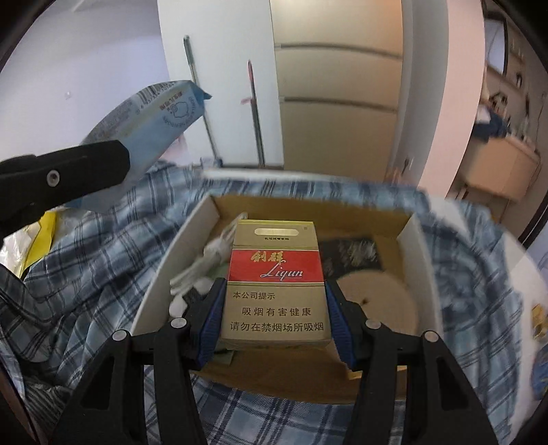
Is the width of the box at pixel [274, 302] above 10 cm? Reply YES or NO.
NO.
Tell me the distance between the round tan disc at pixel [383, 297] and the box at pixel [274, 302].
9.5 cm.
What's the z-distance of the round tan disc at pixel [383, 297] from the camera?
14.3 cm.
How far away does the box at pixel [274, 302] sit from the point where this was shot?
10.5 cm.
